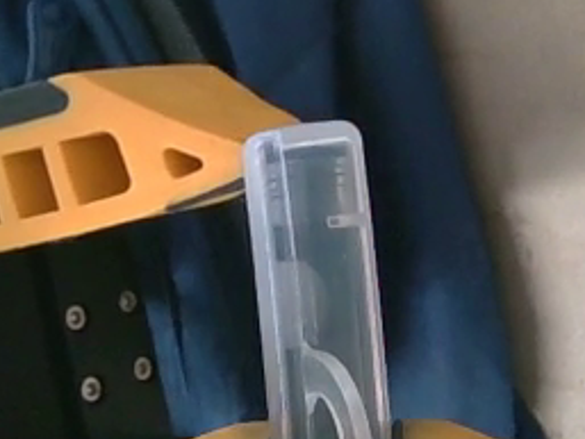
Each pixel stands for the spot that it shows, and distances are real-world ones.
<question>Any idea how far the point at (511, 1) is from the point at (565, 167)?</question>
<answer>~3.9 centimetres</answer>
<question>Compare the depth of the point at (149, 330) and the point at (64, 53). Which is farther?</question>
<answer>The point at (64, 53)</answer>
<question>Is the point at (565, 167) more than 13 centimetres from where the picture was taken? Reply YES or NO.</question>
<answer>YES</answer>
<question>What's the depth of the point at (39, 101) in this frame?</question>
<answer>~14.4 centimetres</answer>
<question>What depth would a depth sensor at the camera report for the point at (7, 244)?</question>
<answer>~14.8 centimetres</answer>
